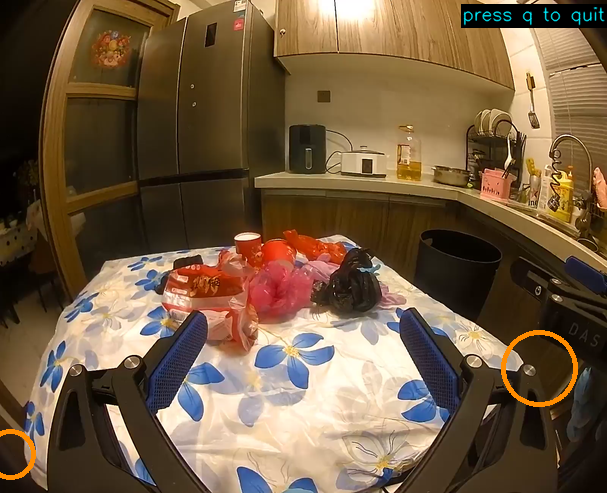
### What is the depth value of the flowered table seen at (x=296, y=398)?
218 mm.

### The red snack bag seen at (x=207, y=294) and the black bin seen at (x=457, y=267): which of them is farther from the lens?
The black bin.

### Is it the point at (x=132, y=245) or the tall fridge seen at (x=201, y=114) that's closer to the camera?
The tall fridge seen at (x=201, y=114).

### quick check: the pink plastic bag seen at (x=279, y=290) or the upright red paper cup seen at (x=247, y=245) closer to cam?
The pink plastic bag.

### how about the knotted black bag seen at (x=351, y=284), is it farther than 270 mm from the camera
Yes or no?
Yes.

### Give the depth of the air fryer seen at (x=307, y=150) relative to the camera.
1240 mm.

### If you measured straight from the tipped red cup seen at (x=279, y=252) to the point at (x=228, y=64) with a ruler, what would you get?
925 mm.

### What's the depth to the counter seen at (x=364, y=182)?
981 mm.

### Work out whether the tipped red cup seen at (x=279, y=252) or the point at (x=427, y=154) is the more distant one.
The point at (x=427, y=154).

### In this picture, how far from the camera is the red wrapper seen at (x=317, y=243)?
506 mm.

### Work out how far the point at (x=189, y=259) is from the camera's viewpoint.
374 mm.

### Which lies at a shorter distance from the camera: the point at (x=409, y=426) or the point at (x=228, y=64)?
The point at (x=409, y=426).

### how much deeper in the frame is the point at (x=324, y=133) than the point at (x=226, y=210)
274 mm.

